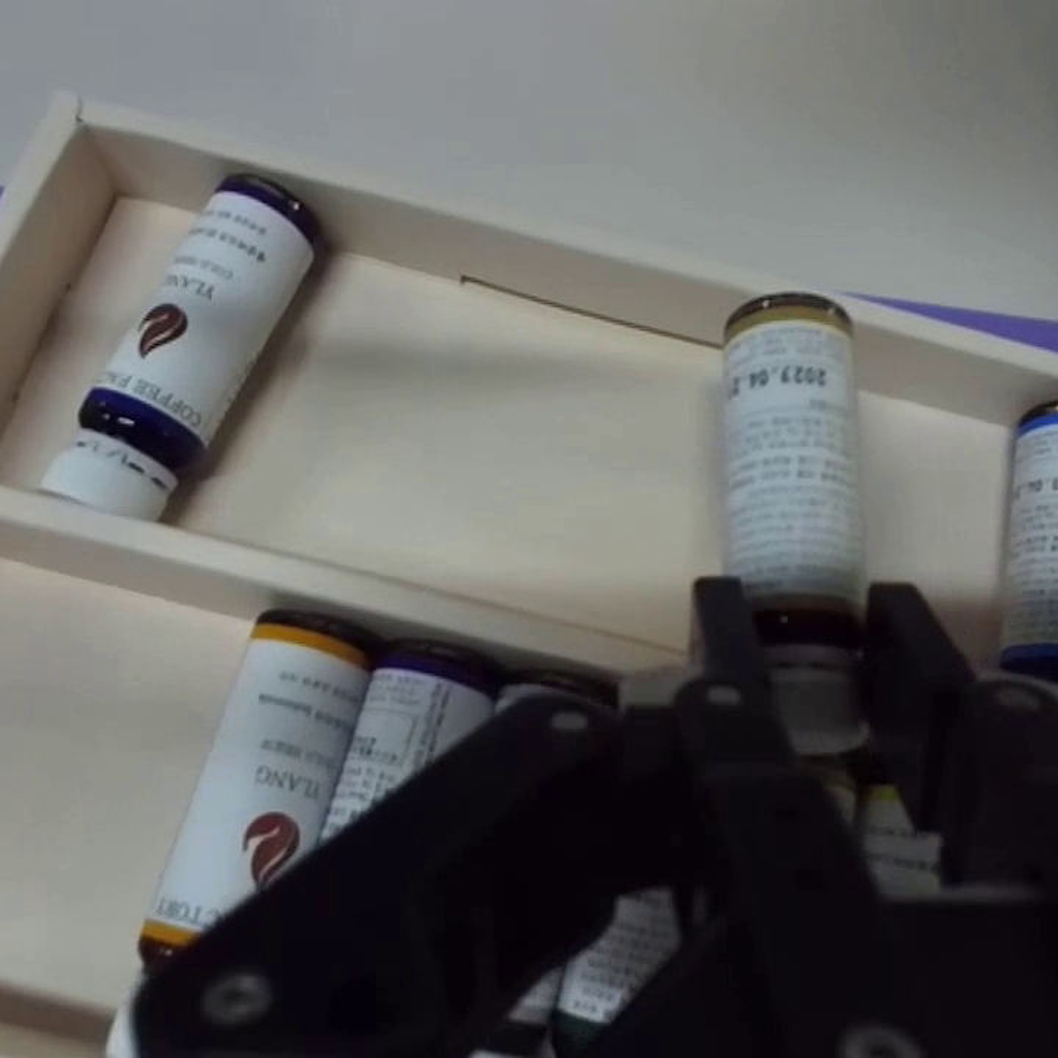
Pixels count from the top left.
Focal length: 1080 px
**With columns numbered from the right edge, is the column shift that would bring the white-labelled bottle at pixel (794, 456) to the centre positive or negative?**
positive

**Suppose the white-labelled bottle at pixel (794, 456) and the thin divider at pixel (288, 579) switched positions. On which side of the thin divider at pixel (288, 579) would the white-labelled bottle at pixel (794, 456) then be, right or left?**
left

